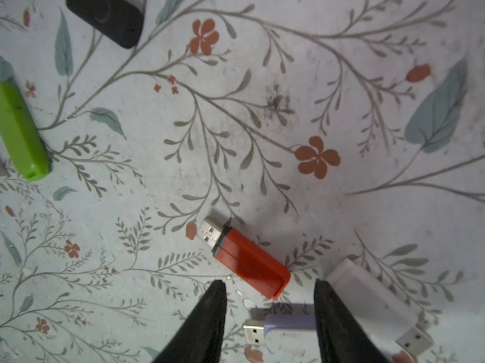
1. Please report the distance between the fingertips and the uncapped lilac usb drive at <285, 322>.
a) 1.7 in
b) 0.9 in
b)
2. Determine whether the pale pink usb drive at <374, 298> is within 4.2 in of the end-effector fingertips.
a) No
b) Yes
b)
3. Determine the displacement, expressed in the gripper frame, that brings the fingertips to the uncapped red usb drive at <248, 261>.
left: 0.5 in, up: 0.2 in, forward: 0.5 in
